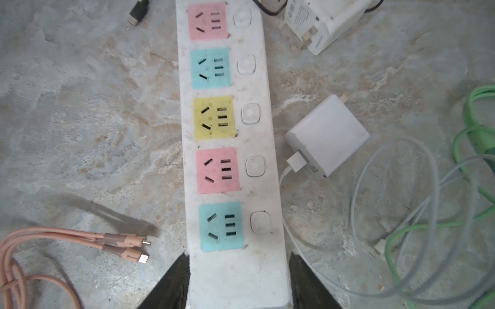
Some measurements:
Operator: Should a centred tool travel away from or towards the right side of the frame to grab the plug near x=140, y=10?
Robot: away from
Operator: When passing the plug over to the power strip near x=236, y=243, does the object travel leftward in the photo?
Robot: no
